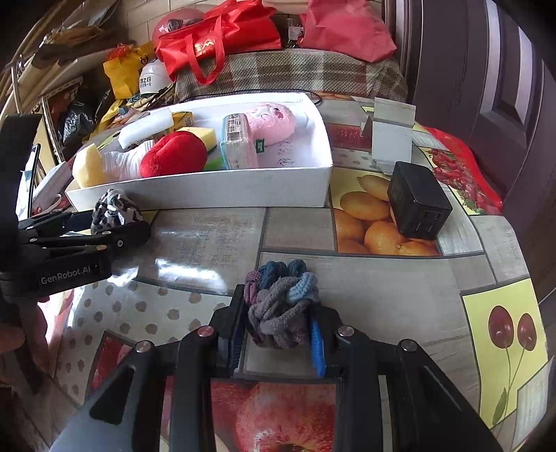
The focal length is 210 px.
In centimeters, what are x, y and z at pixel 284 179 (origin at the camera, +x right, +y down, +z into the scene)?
(0.6, -4.1, 15.5)

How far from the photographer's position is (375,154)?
0.737 feet

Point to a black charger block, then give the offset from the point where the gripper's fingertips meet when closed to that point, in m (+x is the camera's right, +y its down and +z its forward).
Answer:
(417, 205), offset (0.103, -0.058, 0.002)

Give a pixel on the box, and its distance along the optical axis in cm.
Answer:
(222, 191), 16.4 cm

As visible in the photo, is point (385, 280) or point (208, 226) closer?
point (385, 280)

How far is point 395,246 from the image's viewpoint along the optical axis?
15.0 centimetres

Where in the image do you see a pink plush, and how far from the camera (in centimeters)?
(271, 120), 21.9 centimeters

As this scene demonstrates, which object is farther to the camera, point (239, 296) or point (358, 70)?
point (358, 70)

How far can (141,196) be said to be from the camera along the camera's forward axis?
164mm

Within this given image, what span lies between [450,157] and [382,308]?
11.27 inches

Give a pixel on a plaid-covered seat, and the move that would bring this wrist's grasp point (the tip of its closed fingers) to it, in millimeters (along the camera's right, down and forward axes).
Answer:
(295, 73), offset (58, -505, 360)

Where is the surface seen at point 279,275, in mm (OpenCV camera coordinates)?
(2, 21, 112)

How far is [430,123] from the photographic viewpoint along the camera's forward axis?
1.576ft

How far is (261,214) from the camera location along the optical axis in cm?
17.5

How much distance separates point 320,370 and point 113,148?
0.371 m

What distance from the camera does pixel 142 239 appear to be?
0.486 feet

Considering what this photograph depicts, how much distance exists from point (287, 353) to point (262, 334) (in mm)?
24

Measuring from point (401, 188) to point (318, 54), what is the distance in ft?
1.760

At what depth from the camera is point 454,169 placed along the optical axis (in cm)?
21.4

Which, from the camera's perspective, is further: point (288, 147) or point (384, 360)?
point (288, 147)

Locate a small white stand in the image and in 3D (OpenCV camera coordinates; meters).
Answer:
(393, 139), at (0.142, -0.116, 0.212)

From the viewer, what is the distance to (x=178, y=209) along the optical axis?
0.597ft
